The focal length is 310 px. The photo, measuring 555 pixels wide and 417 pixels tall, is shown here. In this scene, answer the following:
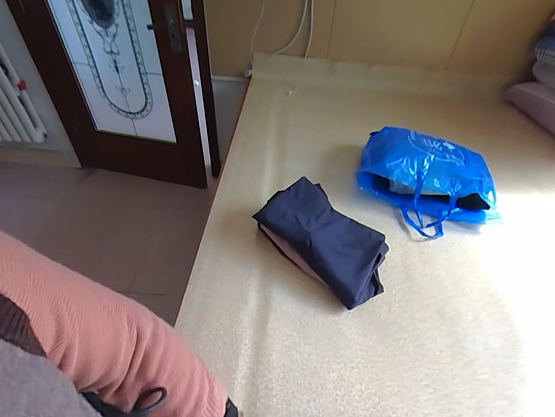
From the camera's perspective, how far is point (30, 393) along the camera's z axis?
6.52 inches

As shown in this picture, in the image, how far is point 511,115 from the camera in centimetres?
152.7

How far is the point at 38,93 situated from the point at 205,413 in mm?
2064

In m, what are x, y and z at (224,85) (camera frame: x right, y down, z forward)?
(-0.303, -0.707, 1.808)

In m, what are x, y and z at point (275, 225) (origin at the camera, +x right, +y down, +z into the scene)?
(-0.004, 0.043, 0.772)

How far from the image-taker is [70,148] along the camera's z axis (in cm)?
203.2

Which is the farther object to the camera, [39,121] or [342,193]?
[39,121]

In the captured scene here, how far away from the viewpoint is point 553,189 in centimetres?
109.7

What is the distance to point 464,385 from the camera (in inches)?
24.14

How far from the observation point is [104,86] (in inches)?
68.56

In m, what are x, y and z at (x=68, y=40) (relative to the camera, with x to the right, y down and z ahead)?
(-1.059, -0.850, 1.596)

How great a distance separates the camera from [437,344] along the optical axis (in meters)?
0.674

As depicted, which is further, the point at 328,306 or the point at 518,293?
the point at 518,293

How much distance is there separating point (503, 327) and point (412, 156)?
0.494 m

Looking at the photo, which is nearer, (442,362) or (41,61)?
(442,362)

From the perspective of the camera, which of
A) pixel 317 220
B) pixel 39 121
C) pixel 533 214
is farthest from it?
pixel 39 121

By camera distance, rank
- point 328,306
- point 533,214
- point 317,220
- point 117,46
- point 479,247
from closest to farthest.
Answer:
point 328,306, point 317,220, point 479,247, point 533,214, point 117,46

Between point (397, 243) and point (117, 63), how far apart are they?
1.624m

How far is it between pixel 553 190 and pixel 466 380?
850 mm

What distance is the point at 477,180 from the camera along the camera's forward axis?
0.936 m

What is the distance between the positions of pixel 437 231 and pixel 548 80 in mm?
1135

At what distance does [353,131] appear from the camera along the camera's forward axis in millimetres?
1397

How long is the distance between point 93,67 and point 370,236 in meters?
1.725
